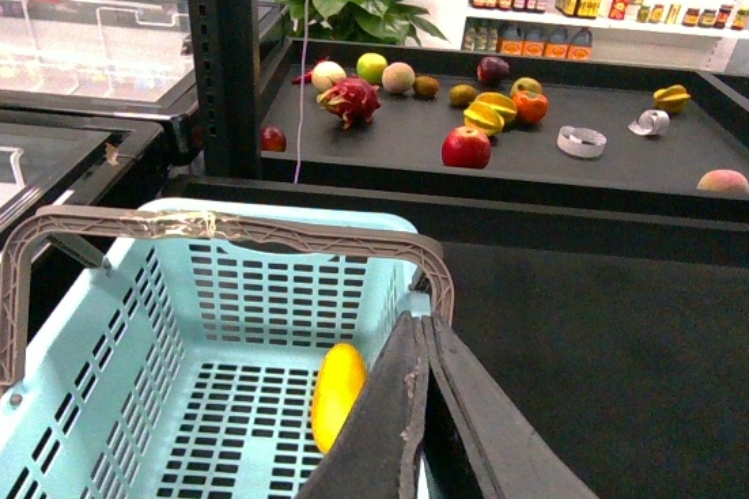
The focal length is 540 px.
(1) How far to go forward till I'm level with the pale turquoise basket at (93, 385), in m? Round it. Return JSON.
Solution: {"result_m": 0.23}
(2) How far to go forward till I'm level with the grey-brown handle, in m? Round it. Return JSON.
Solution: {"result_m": 0.21}
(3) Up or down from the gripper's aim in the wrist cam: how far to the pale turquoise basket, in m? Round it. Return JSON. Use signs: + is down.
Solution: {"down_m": 0.26}
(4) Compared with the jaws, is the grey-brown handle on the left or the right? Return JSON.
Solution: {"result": "left"}
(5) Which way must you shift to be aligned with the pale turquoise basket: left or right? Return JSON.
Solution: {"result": "left"}
